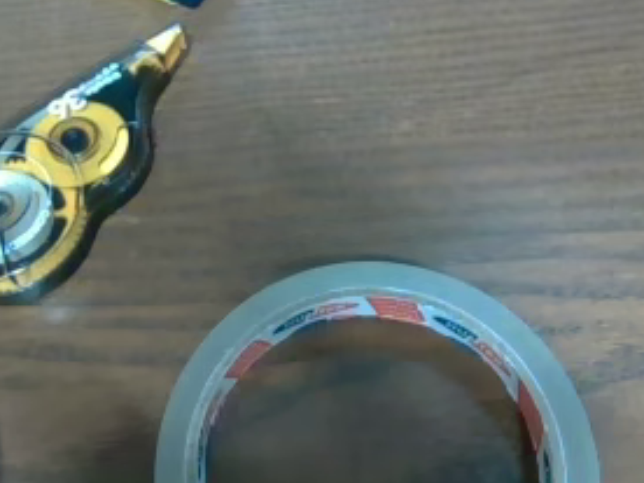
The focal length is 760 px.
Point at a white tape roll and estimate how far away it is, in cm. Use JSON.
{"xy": [362, 290], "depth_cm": 18.0}
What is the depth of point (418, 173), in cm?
20.6
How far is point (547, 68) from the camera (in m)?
0.216
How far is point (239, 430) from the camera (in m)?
0.180
